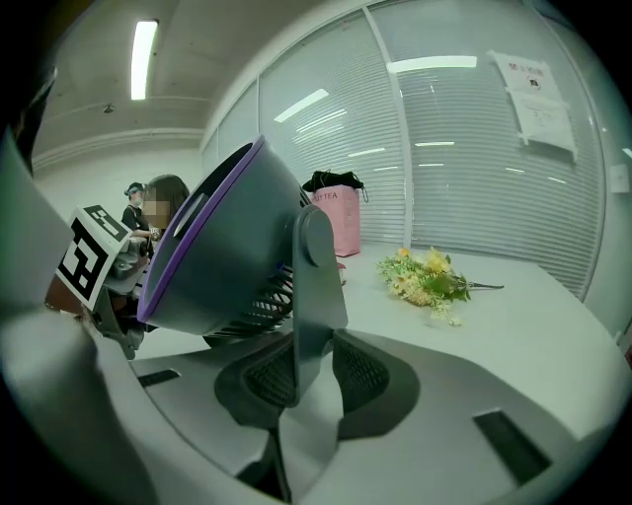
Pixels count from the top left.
Input: How far does the camera sit from the spot at (230, 143), in inches? Round it.
Output: About 54 inches from the camera.
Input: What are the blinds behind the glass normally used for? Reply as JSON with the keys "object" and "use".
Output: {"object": "blinds", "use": "blocking light and giving privacy"}
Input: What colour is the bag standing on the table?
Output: Pink
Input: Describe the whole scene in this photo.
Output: A wide fisheye view shows a white table in an indoor room with glass partitions and blinds behind it. A grey fan-like device with a purple rim fills the middle, with a pink bag and a bunch of artificial-looking flowers on the table beyond it. At the left are people and a white panel with a black square-patterned marker.
